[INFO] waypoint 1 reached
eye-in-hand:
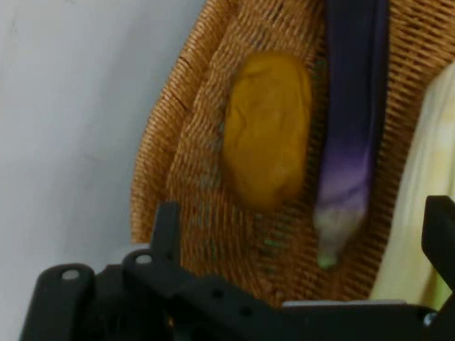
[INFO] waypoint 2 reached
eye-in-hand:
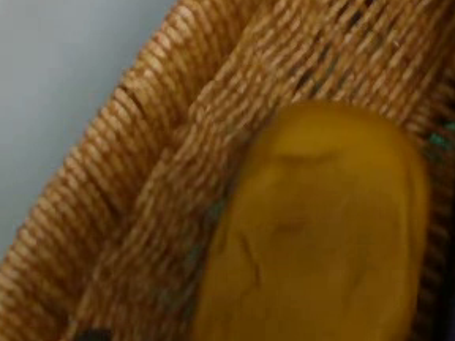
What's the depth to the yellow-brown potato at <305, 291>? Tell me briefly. Estimated at 0.210m.
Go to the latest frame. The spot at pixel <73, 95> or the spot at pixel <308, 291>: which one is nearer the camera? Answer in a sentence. It looks like the spot at pixel <308, 291> is nearer.
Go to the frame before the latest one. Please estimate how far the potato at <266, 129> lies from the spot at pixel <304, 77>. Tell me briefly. Best guess: 0.038m.
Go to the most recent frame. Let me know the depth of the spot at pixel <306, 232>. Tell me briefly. Estimated at 0.215m.
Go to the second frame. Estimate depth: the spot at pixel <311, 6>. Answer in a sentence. The camera is 0.257m from the spot at pixel <311, 6>.
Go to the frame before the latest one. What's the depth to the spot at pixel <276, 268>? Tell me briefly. About 0.337m from the camera.
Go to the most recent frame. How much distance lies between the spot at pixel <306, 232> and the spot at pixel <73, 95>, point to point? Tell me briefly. Somewhere around 0.098m.
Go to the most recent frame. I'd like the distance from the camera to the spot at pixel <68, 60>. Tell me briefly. About 0.276m.
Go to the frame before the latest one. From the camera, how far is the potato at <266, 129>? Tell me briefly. Looks like 0.305m.
